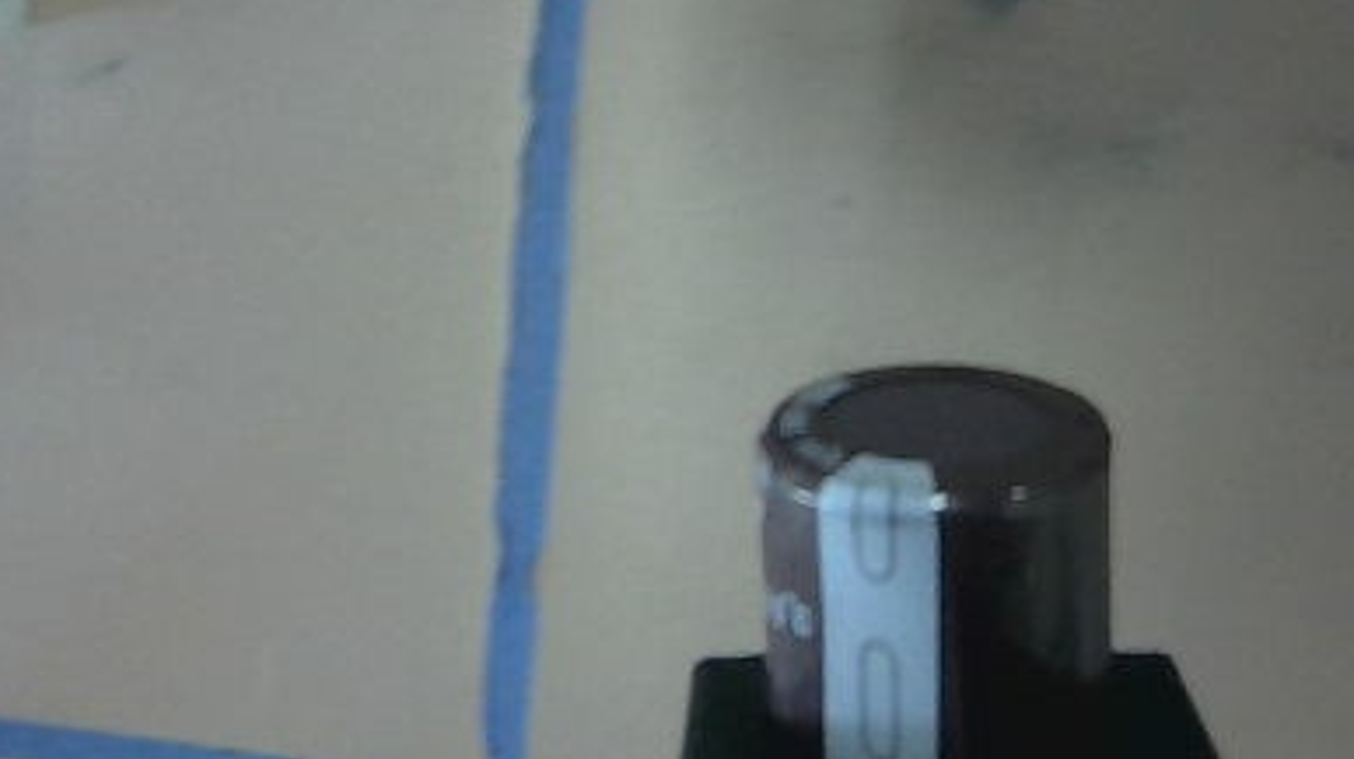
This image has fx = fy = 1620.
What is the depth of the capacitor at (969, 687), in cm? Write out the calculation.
Actual size ≈ 2.8 cm
Opposite edges: (771, 687), (1103, 687)
Apparent size = 1103 - 771 = 332 px
Distance from the camera = focal length × actual size / apparent size = 1620 × 2.8 / 332 = 13.7 cm
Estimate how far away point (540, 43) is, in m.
0.299
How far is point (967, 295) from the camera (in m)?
0.306
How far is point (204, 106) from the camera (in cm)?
30.6
